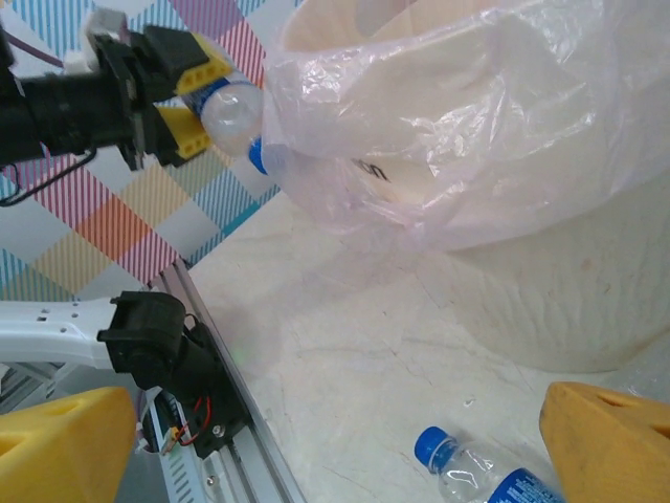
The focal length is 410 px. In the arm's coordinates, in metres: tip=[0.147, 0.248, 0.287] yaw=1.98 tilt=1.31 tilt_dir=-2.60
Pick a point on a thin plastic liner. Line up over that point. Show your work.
Thin plastic liner: at (419, 137)
Where the gripper would land: below the picture
Offset right in the picture ≈ 0.035 m
Offset up in the picture ≈ 0.108 m
Picture right, in the arm's axes = (cos(yaw), sin(yaw)) = (cos(1.98), sin(1.98)) = (-0.398, 0.917)
Picture up, in the arm's axes = (-sin(yaw), cos(yaw)) = (-0.917, -0.398)
Move = offset right × picture right + offset up × picture up = 0.035 × (-0.398, 0.917) + 0.108 × (-0.917, -0.398) = (-0.113, -0.011) m
Target = tip + move = (0.147, 0.248) + (-0.113, -0.011) = (0.034, 0.237) m
Distance to move = √((-0.113)² + (-0.011)²) = 0.114 m
Lined up already (within 0.02 m)? 0.114 ≥ 0.02, so no
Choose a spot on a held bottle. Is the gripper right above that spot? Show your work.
Held bottle: at (230, 111)
Where the gripper would land: below the picture
Offset right in the picture ≈ -0.101 m
Offset up in the picture ≈ 0.282 m
Picture right, in the arm's axes = (cos(yaw), sin(yaw)) = (cos(1.98), sin(1.98)) = (-0.398, 0.917)
Picture up, in the arm's axes = (-sin(yaw), cos(yaw)) = (-0.917, -0.398)
Move = offset right × picture right + offset up × picture up = -0.101 × (-0.398, 0.917) + 0.282 × (-0.917, -0.398) = (-0.218, -0.205) m
Target = tip + move = (0.147, 0.248) + (-0.218, -0.205) = (-0.071, 0.043) m
Distance to move = √((-0.218)² + (-0.205)²) = 0.299 m
Lined up (within 0.02 m)? 0.299 ≥ 0.02, so no
